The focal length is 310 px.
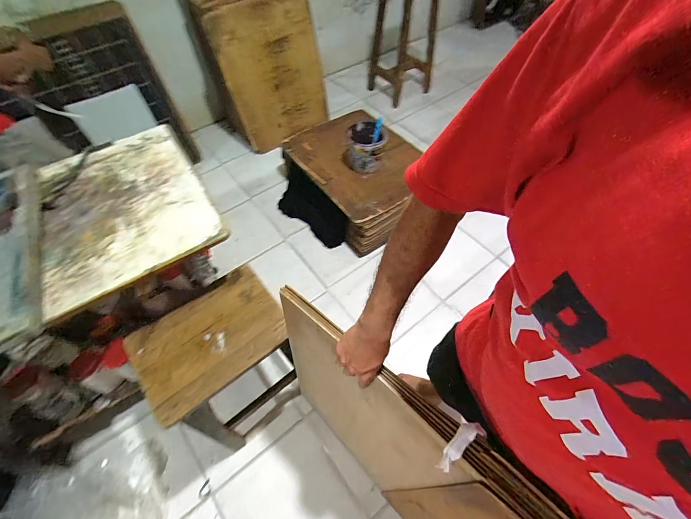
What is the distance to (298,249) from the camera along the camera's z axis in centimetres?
167.0

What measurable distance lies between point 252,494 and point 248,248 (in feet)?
3.507

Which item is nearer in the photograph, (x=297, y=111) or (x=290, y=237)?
(x=290, y=237)

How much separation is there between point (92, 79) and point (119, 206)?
3.733 feet

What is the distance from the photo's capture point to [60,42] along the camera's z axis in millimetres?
1267

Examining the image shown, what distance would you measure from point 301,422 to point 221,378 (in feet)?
1.803

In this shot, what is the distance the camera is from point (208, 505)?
108.2 centimetres

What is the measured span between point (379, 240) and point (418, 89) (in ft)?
5.549

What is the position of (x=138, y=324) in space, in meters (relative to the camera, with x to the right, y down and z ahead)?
(-0.898, 0.281, 1.346)

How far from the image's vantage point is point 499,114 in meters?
0.287

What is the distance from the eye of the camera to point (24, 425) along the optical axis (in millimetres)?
1009

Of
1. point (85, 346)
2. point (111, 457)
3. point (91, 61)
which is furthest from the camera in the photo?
point (91, 61)

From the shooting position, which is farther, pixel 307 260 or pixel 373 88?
pixel 373 88

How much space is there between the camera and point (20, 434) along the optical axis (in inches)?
39.62

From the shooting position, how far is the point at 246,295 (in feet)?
2.990

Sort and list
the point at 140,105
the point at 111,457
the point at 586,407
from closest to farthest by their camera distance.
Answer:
1. the point at 586,407
2. the point at 111,457
3. the point at 140,105

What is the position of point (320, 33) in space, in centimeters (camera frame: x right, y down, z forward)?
(-17.5, -157.4, 216.6)

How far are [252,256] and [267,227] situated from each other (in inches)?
7.33

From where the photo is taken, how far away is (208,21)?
1.577 meters

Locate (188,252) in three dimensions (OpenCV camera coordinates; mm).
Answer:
(-374, -16, 738)

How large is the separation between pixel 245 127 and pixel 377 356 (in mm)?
1932

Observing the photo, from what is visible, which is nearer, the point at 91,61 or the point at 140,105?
the point at 91,61

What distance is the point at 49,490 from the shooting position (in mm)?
1031
